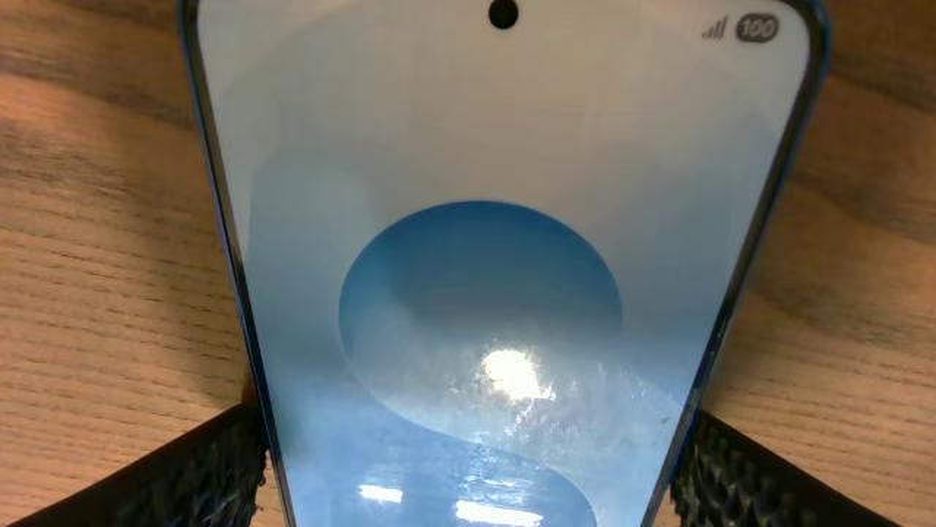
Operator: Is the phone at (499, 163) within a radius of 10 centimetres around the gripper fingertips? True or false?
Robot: True.
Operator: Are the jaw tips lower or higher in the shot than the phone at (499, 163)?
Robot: Lower.
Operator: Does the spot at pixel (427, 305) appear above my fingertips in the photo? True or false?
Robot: True.
